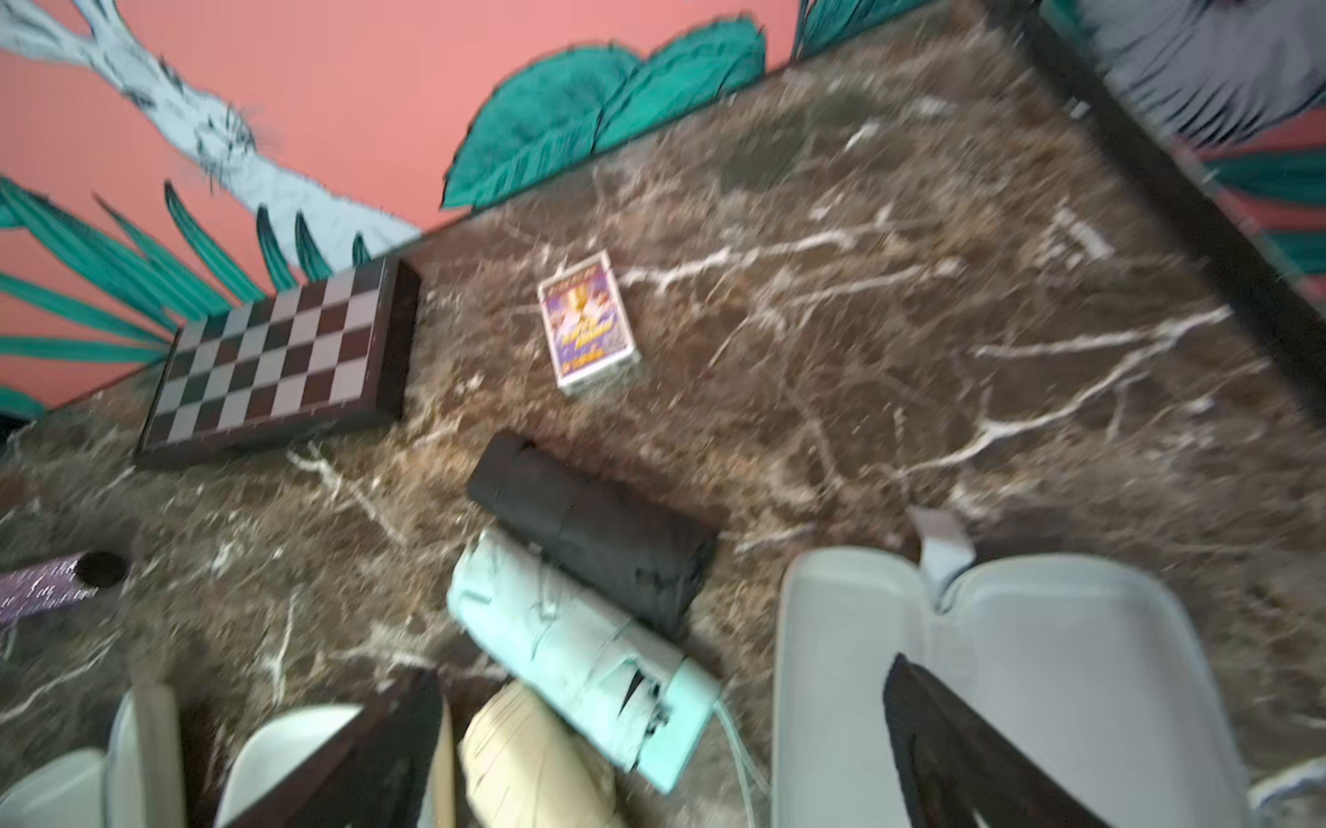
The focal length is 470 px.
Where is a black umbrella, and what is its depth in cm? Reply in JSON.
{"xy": [595, 537], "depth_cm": 26.3}
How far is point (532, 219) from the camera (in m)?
0.42
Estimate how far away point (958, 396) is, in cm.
26.9
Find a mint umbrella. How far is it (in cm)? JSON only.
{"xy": [573, 646], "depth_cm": 24.5}
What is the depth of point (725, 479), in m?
0.29
